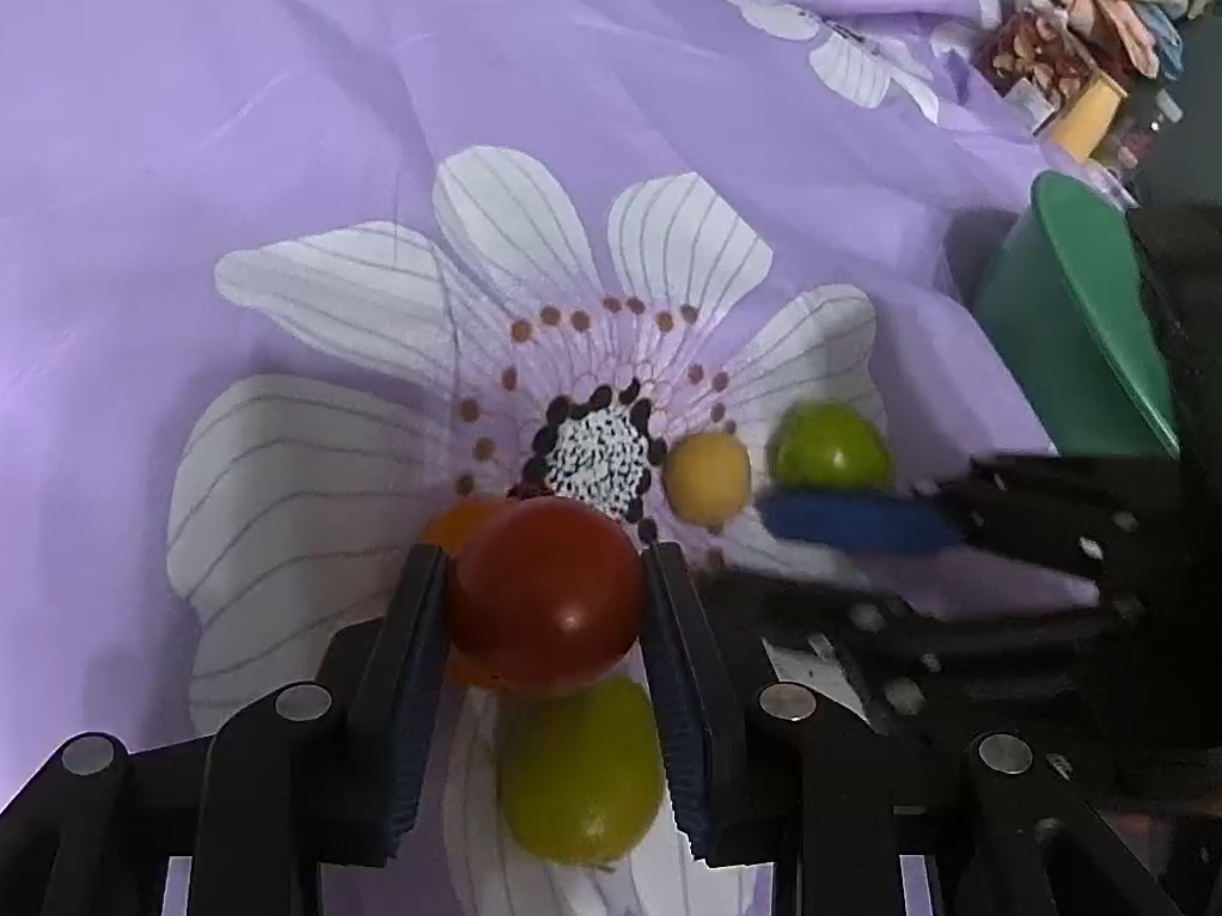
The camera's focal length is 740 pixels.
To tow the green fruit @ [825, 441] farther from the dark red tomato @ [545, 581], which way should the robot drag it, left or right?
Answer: right
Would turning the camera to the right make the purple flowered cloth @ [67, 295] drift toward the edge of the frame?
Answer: yes
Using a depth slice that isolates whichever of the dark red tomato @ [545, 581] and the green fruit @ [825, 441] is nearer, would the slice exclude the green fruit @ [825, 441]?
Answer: yes
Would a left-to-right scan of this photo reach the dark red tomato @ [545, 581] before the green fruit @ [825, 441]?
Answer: yes
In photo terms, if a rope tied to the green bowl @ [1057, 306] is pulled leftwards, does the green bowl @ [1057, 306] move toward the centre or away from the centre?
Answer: toward the centre
